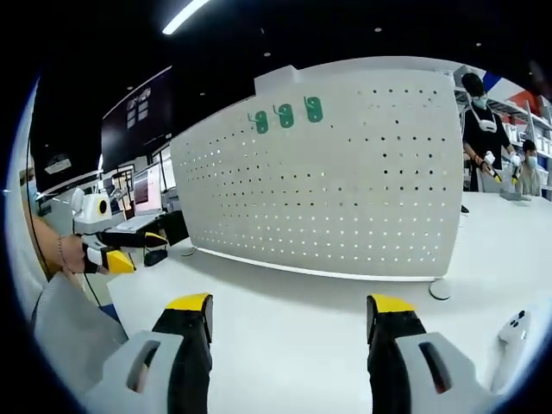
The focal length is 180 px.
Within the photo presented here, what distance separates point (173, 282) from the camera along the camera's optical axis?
0.38 m

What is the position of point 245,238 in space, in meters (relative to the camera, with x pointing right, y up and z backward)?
(-0.097, -0.064, -0.430)

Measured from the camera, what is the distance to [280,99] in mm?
281

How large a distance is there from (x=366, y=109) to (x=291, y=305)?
346 mm

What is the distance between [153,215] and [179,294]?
54.4 cm

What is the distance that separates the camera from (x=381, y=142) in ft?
0.77

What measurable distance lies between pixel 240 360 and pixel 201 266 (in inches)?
12.73

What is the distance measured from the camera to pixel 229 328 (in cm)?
24.7

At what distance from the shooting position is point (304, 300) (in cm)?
29.8

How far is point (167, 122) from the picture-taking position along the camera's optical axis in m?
0.55

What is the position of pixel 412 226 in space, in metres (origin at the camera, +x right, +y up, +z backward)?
(0.210, -0.024, -0.248)

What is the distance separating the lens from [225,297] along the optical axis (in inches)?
12.82

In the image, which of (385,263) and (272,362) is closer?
(272,362)

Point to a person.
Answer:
(483,129)

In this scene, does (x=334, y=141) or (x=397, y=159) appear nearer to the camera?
(x=397, y=159)

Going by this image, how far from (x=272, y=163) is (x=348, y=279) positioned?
0.27 metres

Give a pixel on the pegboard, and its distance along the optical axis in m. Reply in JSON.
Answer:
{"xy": [346, 172], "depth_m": 0.277}

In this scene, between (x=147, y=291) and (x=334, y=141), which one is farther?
(x=147, y=291)

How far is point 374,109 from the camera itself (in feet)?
0.73
